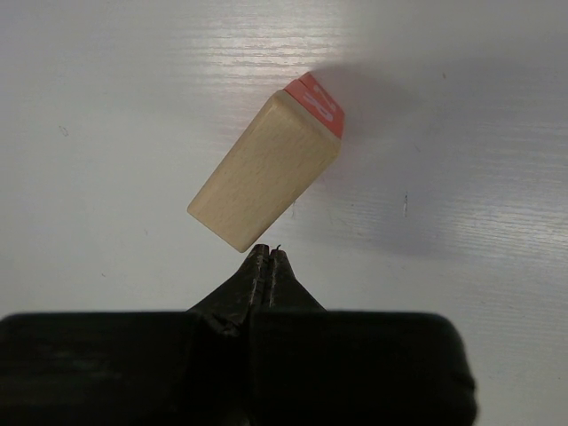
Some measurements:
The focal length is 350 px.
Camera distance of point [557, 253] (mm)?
194 millimeters from the camera.
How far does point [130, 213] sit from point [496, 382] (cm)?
Roughly 28.7 centimeters in a straight line.
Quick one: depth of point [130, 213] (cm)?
I'd say 24.2 centimeters.
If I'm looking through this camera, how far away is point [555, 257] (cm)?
Approximately 19.6 centimeters.
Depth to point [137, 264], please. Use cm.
Around 26.4 centimeters.
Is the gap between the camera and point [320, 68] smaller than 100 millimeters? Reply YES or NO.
NO.
